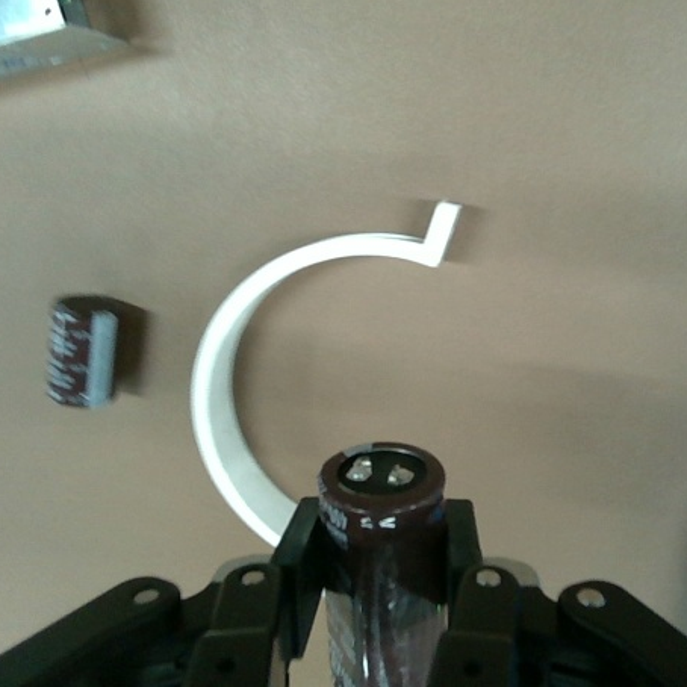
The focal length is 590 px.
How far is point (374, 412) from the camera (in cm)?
27.9
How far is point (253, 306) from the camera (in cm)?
25.9
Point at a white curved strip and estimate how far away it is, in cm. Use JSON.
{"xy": [250, 491], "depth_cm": 28.1}
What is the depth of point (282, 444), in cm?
29.0
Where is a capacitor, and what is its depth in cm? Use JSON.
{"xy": [80, 357], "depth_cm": 25.9}
